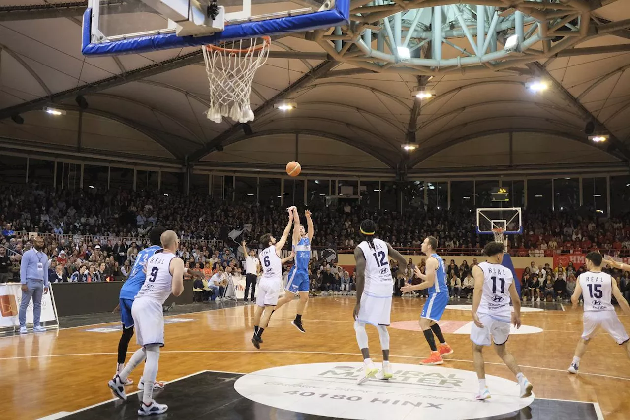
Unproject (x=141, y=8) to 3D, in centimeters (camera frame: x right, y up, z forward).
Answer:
(-213, 248, 693)

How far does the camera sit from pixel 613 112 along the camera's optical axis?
25.1m

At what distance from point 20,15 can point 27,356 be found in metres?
11.1

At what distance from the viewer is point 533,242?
29.3 m

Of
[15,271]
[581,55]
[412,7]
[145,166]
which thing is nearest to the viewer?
[412,7]

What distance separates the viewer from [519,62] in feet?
51.9

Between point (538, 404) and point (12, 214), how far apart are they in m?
22.9

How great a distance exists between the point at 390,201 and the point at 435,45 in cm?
1933

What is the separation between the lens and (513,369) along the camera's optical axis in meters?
5.94

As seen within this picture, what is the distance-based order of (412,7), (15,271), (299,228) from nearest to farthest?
(299,228), (412,7), (15,271)

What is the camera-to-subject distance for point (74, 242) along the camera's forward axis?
21766 millimetres

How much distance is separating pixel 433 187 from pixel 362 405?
3044 centimetres

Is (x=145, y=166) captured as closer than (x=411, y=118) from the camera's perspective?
No

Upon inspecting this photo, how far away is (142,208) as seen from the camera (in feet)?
94.2

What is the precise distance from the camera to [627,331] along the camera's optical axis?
42.0ft

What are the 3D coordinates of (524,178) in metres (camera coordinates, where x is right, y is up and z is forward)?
(12.27, 1.85, 33.03)

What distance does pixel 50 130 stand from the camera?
89.5 ft

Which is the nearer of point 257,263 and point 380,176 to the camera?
point 257,263

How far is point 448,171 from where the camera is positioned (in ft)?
110

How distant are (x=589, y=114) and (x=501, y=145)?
289 inches

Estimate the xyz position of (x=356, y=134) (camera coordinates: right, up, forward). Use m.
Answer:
(2.32, 4.21, 31.48)

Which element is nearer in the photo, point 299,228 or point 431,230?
point 299,228

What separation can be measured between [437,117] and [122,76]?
14.7 metres
